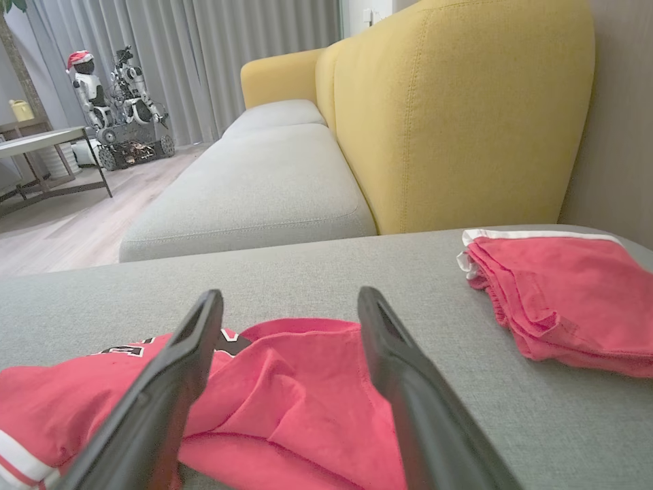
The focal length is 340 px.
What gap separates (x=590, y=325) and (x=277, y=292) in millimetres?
275

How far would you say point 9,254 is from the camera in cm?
151.3

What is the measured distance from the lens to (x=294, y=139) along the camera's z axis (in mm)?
1256

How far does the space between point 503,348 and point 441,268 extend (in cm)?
13.0

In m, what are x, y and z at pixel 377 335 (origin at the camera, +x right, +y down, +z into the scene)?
(0.014, 0.025, 0.091)

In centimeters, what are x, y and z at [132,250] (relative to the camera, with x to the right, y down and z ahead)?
(-41.9, 0.9, 67.8)

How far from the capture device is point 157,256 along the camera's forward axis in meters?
0.671

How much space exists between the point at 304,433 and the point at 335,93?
147.8 centimetres

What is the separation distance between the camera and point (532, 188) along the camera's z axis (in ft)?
2.052

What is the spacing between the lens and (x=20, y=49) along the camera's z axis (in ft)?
9.339

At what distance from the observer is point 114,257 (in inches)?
54.15

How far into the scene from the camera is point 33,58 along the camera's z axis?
9.958 ft

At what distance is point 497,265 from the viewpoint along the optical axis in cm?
30.7

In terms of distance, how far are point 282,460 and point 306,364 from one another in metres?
0.073

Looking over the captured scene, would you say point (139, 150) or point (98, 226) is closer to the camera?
point (98, 226)

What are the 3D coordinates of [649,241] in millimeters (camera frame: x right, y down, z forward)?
(464, -4, 522)

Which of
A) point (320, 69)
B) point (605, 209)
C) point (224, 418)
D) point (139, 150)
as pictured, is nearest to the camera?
point (224, 418)

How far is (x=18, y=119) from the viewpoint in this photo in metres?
2.469

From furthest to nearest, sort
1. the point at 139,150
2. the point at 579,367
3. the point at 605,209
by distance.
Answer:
the point at 139,150
the point at 605,209
the point at 579,367

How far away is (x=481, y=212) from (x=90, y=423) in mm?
640

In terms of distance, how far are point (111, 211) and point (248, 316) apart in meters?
2.036

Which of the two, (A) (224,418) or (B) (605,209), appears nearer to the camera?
(A) (224,418)

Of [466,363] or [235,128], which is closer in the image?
[466,363]
